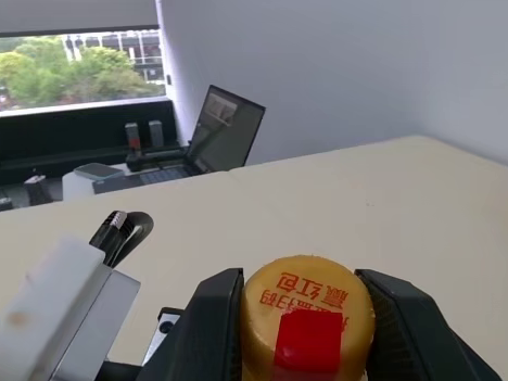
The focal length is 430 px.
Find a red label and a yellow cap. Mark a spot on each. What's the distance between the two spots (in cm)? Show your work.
Red label: at (308, 343), depth ≈ 7.6 cm
Yellow cap: at (306, 317), depth ≈ 8.0 cm
Offset across the image ≈ 0.4 cm
Depth offset = 8.0 - 7.6 = 0.4 cm
Straight-line distance = √(offset across the image² + depth offset²) = √(0.4² + 0.4²) = 0.6 cm
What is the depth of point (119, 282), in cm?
11.5
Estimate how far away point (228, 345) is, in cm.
6.8
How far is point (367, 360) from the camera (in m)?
0.086
